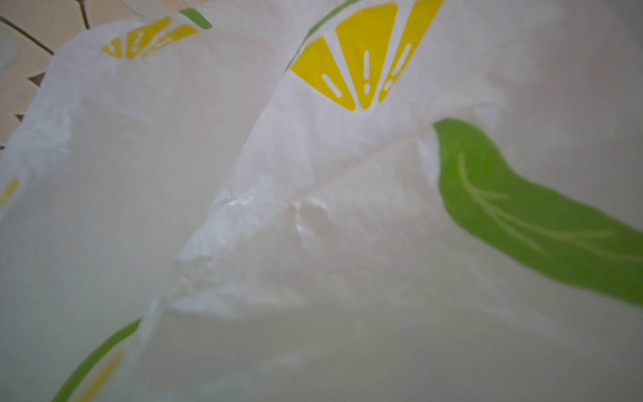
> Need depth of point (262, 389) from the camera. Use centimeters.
Close to 13.5 cm.
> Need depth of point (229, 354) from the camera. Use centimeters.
Close to 14.9 cm.
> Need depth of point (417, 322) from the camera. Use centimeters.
Close to 15.1 cm.
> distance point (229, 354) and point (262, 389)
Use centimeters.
Roughly 3.1 cm.
